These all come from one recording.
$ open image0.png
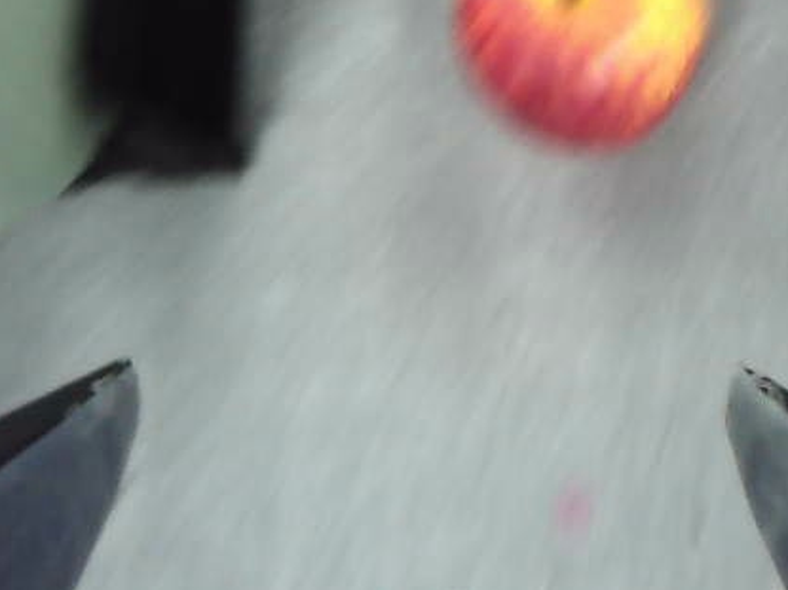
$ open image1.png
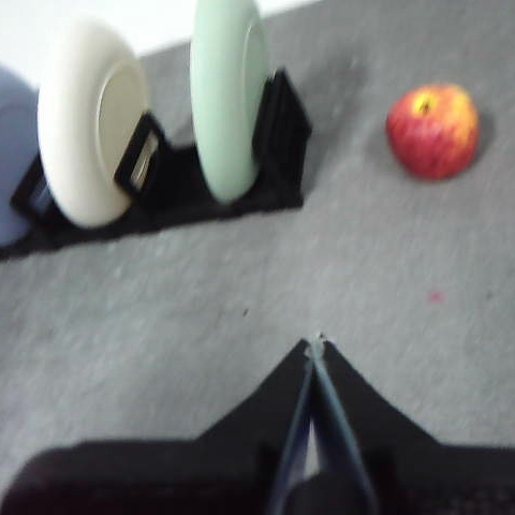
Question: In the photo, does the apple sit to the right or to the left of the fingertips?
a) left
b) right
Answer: b

